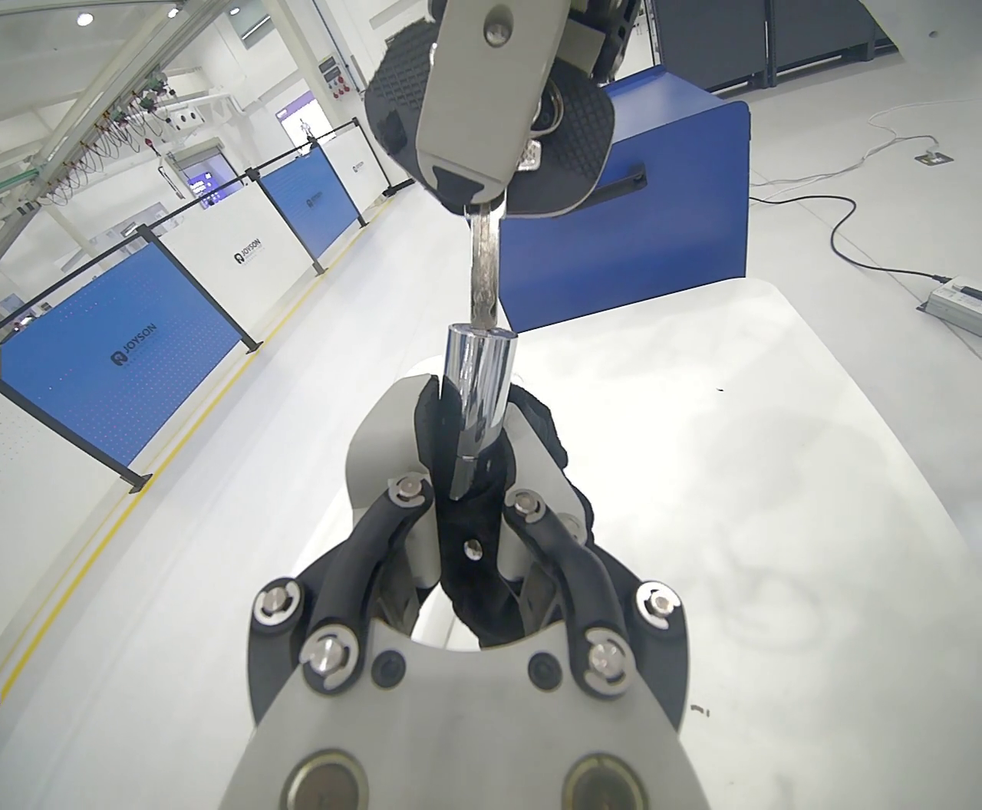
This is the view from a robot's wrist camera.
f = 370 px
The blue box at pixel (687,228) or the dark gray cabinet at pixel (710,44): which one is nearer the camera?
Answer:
blue box
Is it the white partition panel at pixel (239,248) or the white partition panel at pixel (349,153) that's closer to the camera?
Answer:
white partition panel at pixel (239,248)
